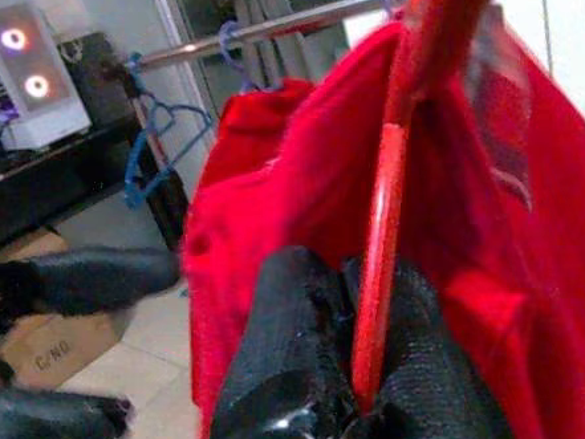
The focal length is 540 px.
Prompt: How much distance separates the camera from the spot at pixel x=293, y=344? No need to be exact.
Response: 6 centimetres

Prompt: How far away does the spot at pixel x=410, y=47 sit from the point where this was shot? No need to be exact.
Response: 7 centimetres

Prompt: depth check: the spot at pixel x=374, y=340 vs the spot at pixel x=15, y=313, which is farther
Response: the spot at pixel x=15, y=313

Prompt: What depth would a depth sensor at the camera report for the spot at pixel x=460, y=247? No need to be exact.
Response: 10 centimetres

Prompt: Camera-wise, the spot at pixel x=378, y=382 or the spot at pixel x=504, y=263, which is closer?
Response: the spot at pixel x=378, y=382

